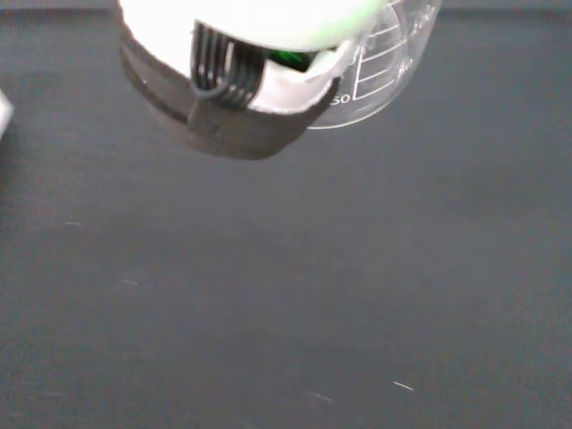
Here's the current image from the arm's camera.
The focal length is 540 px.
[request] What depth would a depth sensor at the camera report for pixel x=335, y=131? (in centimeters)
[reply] Pixel x=335, y=131 sits about 37.2 centimeters away.
